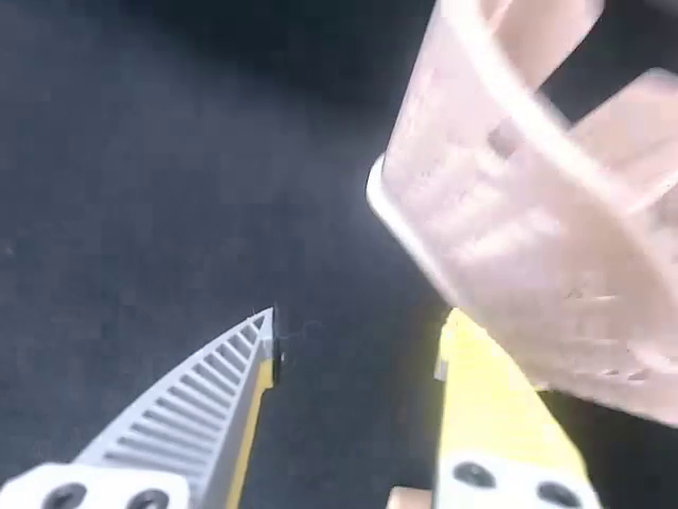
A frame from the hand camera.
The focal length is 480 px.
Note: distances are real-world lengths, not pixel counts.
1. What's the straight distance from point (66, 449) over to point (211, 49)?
It comes to 21.1 centimetres.
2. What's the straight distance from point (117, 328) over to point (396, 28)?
It comes to 20.7 centimetres.
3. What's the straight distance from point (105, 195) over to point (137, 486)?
It comes to 20.4 centimetres.
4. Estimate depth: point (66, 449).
Roughly 23.4 centimetres.
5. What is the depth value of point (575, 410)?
It's about 23.5 centimetres away.
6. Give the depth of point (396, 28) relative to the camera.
24.9 centimetres or so.
